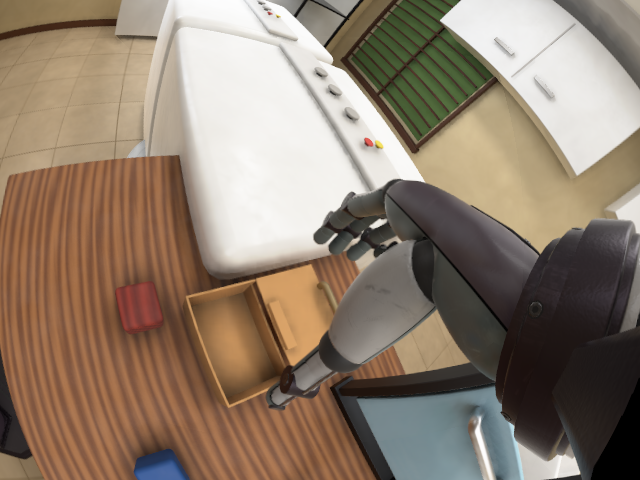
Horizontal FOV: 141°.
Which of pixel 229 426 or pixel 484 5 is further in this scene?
pixel 484 5

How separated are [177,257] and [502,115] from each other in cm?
254.0

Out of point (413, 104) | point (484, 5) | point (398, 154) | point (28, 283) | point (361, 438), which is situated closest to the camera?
point (28, 283)

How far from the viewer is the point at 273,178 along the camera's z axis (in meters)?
0.38

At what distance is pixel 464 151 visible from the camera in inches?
81.51

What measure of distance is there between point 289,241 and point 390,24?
10.557 feet

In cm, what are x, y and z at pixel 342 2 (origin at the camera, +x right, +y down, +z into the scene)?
(24.1, -254.9, 195.8)

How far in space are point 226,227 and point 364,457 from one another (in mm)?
405

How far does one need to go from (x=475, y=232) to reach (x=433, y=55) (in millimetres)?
2945

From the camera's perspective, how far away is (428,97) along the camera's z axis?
2202mm

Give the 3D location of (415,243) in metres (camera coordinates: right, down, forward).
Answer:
(0.035, 0.001, 0.092)

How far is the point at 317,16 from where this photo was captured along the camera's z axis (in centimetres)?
206.5

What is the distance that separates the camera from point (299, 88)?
57.5 centimetres

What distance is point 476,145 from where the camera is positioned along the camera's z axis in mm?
1969

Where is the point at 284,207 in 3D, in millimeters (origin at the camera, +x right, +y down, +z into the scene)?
(-51, -46, 366)

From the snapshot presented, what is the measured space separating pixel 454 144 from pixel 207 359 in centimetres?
257.1

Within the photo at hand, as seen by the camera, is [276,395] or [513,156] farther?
[513,156]

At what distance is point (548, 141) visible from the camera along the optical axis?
1.40m

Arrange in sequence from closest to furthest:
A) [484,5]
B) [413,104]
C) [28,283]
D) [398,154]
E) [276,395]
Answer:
[276,395], [28,283], [398,154], [484,5], [413,104]

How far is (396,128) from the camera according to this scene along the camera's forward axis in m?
2.50

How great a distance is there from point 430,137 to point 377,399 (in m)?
2.53

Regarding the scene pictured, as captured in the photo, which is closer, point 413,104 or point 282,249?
point 282,249

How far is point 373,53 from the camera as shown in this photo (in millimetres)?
2538
